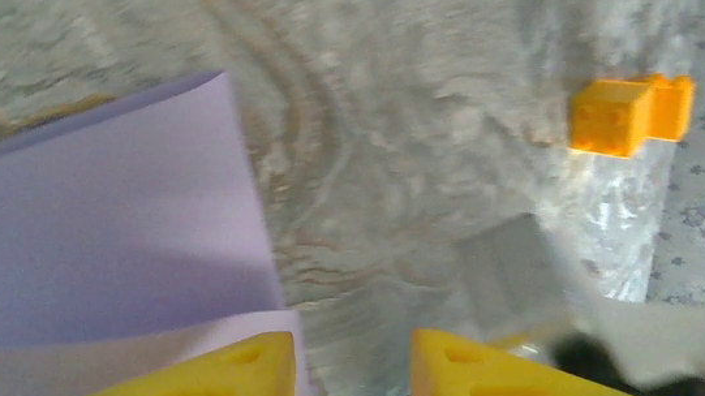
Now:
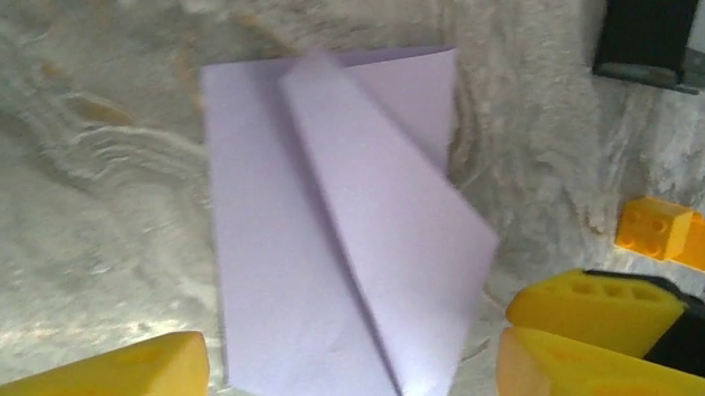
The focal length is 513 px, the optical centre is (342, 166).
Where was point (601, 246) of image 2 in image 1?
[554, 157]
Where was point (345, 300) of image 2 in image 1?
out of view
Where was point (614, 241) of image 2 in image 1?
[569, 145]
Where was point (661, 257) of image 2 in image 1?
[624, 152]
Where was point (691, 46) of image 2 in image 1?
out of view
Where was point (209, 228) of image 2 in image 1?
out of view
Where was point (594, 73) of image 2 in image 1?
out of view
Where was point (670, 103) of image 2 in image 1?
out of view
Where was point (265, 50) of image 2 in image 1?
out of view
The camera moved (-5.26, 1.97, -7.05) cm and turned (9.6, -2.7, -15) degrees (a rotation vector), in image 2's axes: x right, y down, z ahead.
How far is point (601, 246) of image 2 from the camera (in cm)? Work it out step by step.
Same point in image 1: (554, 157)
Lens distortion: small
Without the rotation = (554, 157) rotated by (-9.6, 2.7, 15) degrees = (571, 304)
Shift in y = 304 - 246 = 58 px
Pixels from centre = 304 - 166 = 138 px
Depth = (focal length × move down - pixels from centre × move ahead) / shift = (513 × 1.97 - 138 × (-7.05)) / 58 = (1010.61 - (-972.9)) / 58 = 1983.51 / 58 = 34.2 cm
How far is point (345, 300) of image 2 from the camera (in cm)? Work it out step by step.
Same point in image 1: out of view, so can't triangulate
Depth ≈ 18.8 cm
